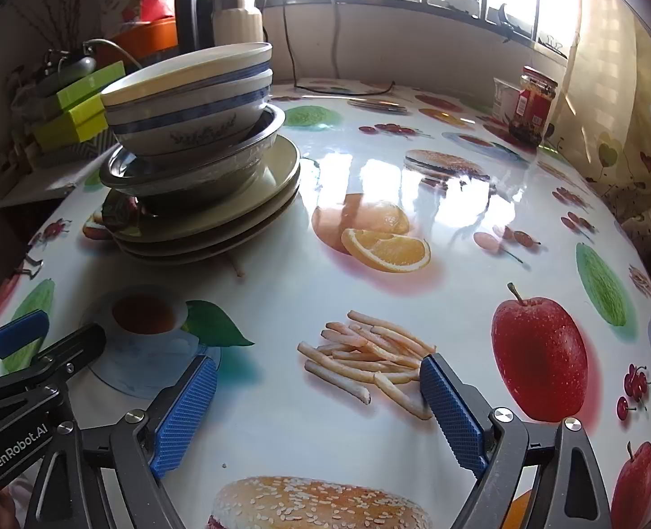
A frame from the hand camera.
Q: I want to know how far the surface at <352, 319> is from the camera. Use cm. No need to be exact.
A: The surface at <352, 319> sits about 13 cm away.
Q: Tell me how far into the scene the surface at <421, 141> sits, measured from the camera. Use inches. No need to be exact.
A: Looks like 11 in.
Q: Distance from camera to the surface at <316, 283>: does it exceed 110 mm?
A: Yes
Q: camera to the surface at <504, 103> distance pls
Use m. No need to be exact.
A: I'd say 0.37 m.
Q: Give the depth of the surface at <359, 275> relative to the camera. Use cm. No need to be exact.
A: Approximately 15 cm.
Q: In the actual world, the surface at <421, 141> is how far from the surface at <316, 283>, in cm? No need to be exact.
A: The distance is about 23 cm.
